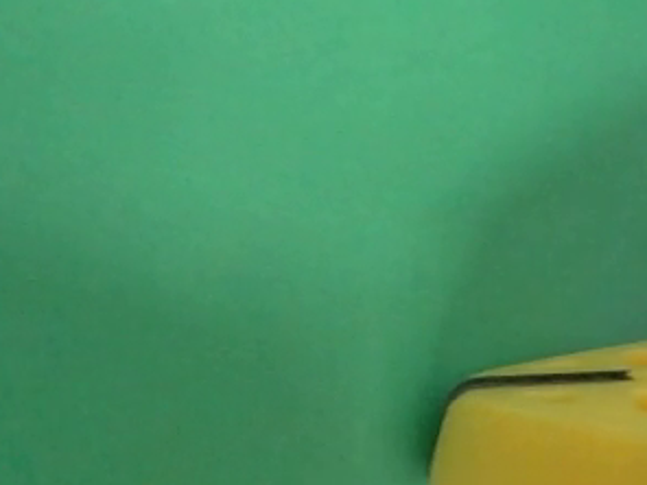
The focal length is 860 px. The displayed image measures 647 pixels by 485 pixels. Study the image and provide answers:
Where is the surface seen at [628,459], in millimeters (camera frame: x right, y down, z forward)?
(29, 20, 77)

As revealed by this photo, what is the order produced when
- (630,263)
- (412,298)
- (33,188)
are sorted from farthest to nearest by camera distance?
(630,263)
(412,298)
(33,188)

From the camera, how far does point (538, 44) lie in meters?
0.120

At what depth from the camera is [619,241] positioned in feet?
0.433

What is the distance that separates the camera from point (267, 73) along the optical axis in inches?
3.84

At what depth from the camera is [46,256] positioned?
0.284 feet

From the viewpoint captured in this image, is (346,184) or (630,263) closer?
(346,184)

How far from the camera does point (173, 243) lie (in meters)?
0.093

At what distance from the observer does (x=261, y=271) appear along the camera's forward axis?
98 mm

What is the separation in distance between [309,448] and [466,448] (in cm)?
1.9

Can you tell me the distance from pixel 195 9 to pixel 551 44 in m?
0.054

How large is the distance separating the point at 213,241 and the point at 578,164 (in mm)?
59

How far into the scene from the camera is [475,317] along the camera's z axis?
116 mm

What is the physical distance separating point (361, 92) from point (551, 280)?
4.2 cm

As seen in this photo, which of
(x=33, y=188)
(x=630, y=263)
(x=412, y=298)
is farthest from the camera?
(x=630, y=263)

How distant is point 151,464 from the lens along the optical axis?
9.3cm

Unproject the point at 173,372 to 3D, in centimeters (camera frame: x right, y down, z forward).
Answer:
(-1.6, 1.4, 9.4)

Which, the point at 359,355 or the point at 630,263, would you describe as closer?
the point at 359,355

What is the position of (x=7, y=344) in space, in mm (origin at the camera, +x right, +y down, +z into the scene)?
(-30, 10, 85)

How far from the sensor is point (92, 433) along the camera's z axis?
0.295 feet

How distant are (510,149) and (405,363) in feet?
0.109

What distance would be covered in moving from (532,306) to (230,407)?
1.90 inches
